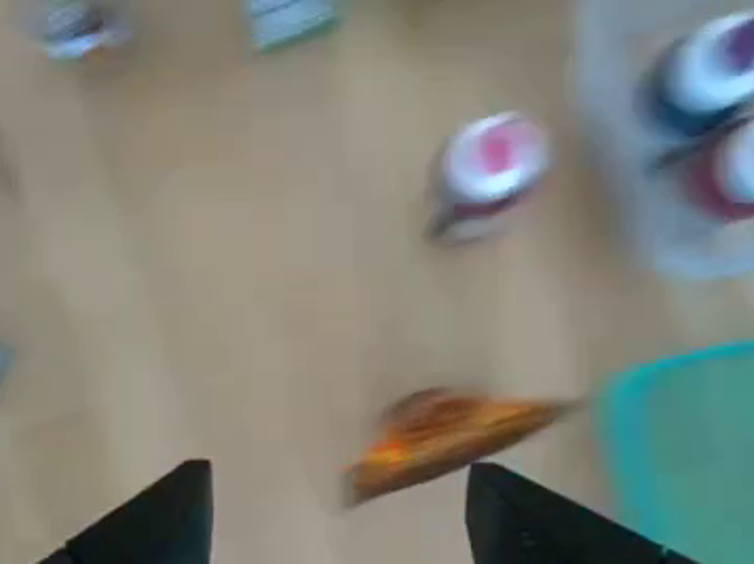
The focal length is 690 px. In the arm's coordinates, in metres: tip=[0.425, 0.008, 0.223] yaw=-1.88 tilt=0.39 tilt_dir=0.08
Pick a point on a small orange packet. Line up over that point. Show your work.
Small orange packet: pixel (442, 440)
Going straight down, the gripper lands at: (376, 413)
Offset right in the picture ≈ 0.026 m
Offset up in the picture ≈ -0.004 m
Picture right, in the arm's axes = (cos(yaw), sin(yaw)) = (cos(-1.88), sin(-1.88)) = (-0.304, -0.953)
Picture up, in the arm's axes = (-sin(yaw), cos(yaw)) = (0.953, -0.304)
Move = offset right × picture right + offset up × picture up = 0.026 × (-0.304, -0.953) + (-0.004) × (0.953, -0.304) = (-0.012, -0.024) m
Target = tip + move = (0.425, 0.008) + (-0.012, -0.024) = (0.413, -0.016) m
Distance to move = √((-0.012)² + (-0.024)²) = 0.027 m
Lined up already (within 0.02 m)? 0.027 ≥ 0.02, so no
